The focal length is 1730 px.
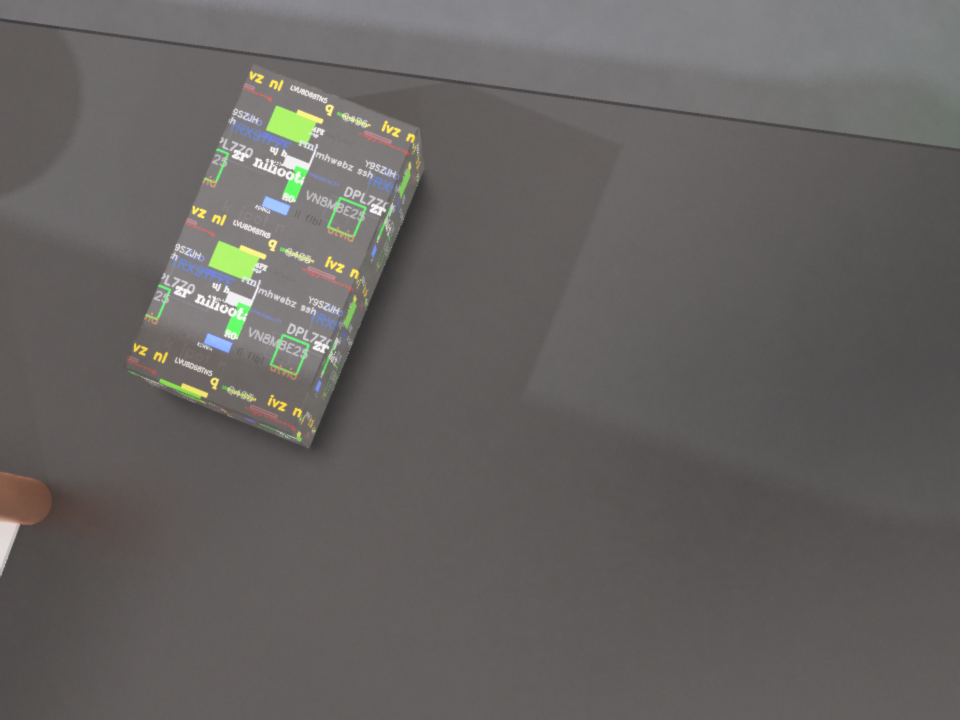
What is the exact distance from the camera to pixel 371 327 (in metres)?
0.73

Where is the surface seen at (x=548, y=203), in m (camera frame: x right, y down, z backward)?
(0.029, -0.067, -0.738)

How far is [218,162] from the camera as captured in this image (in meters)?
0.67

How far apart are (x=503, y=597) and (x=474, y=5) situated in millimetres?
773

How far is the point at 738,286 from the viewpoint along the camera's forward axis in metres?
0.73

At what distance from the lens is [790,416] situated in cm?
72.7

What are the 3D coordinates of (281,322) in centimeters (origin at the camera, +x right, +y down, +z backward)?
(-7.6, -1.4, -66.1)

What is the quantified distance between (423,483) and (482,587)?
5.0 centimetres

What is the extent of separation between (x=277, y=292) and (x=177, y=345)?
0.141ft

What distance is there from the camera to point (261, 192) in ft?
2.19

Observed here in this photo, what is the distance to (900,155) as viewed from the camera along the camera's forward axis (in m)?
0.74

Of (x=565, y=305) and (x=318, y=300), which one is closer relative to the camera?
(x=318, y=300)

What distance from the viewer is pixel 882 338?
731 mm

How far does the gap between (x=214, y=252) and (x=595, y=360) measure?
0.554 feet

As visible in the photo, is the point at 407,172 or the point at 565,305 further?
the point at 565,305

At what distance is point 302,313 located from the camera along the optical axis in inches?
26.06

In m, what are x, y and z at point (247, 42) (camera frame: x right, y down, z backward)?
(-0.186, -0.254, -1.385)

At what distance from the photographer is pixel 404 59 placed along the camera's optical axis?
1.38 meters

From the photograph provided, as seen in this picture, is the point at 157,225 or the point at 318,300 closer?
the point at 318,300

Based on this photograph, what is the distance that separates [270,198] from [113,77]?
123 mm

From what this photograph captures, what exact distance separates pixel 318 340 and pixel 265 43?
0.77m
